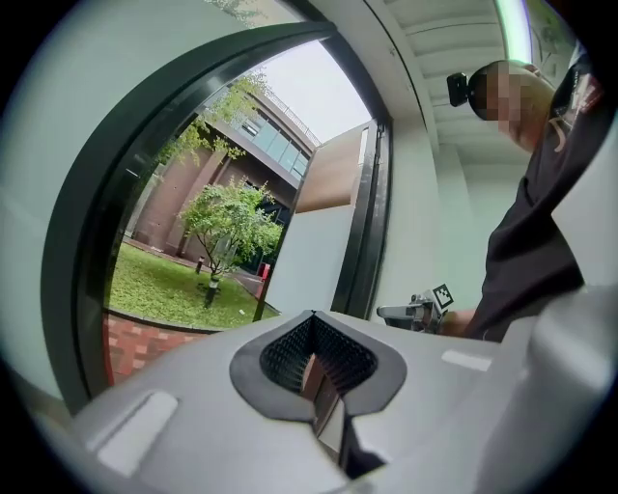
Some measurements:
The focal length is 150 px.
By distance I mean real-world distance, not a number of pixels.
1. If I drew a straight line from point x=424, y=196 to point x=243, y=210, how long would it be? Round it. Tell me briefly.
Estimated: 300 centimetres.
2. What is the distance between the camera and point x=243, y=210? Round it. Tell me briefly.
Roughly 284 centimetres.
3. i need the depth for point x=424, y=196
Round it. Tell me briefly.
Maybe 68 centimetres.
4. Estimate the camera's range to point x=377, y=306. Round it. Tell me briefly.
It's 65 centimetres away.
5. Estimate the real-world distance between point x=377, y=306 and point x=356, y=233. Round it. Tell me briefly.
Roughly 40 centimetres in a straight line.
